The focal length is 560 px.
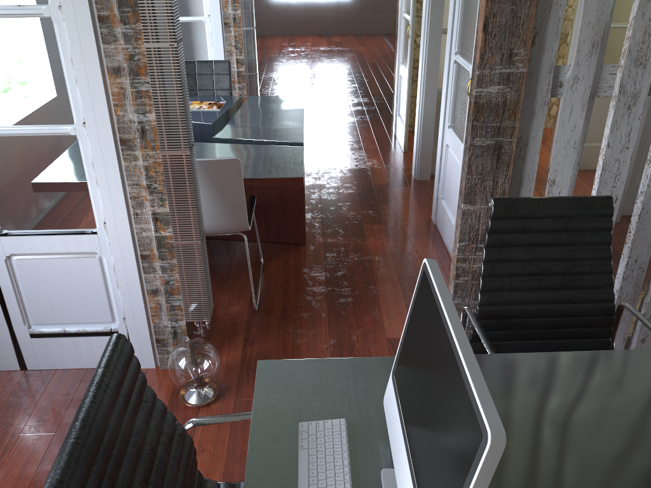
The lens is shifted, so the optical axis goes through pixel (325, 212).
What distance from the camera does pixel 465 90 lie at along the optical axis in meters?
3.17

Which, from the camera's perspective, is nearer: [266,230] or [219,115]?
[266,230]

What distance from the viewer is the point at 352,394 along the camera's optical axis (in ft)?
4.90

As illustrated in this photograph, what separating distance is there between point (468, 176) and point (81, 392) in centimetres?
192

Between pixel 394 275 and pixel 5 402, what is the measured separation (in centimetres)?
207

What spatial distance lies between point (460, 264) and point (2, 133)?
1.87 metres

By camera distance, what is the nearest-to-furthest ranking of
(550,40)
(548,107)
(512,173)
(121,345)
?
(121,345) → (550,40) → (512,173) → (548,107)

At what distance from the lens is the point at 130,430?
4.00 feet

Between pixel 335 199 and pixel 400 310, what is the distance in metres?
1.46

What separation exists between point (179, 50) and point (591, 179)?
378 cm

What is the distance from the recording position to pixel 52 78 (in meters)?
2.07

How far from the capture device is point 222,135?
3664 millimetres

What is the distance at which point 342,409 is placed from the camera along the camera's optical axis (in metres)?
1.45

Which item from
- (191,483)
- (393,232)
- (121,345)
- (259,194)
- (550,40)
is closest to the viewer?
(121,345)

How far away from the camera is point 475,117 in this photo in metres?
2.05

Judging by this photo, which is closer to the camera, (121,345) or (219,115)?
(121,345)

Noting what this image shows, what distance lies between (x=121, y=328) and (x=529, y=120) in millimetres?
1955

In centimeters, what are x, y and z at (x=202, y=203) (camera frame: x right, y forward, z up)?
(-59, 271, 5)

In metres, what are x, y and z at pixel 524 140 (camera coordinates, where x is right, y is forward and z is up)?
(0.76, 2.14, 0.27)

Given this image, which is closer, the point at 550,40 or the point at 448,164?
the point at 550,40

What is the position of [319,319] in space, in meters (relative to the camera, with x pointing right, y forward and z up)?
(-0.03, 2.98, -0.57)

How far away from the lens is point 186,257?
92.9 inches

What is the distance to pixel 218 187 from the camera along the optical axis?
2.65 m
